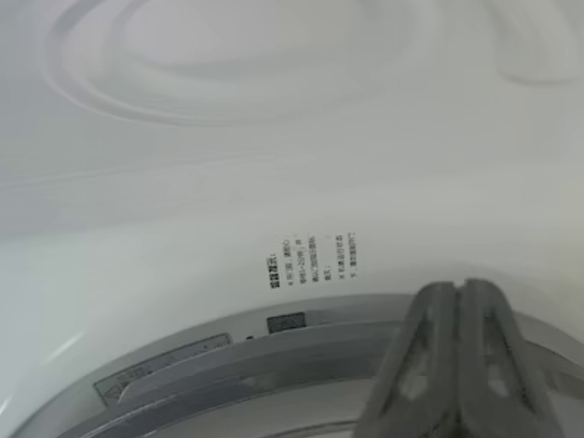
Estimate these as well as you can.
The photo places the surface at (x=578, y=141) at a depth of 0.365 m.
The z-distance from the camera to the surface at (x=161, y=150) is 0.393 m.
Between the surface at (x=541, y=102) and the surface at (x=197, y=55), the one more in the foreground is the surface at (x=541, y=102).
The estimated depth of the surface at (x=253, y=119) from the camera is 0.413 m.
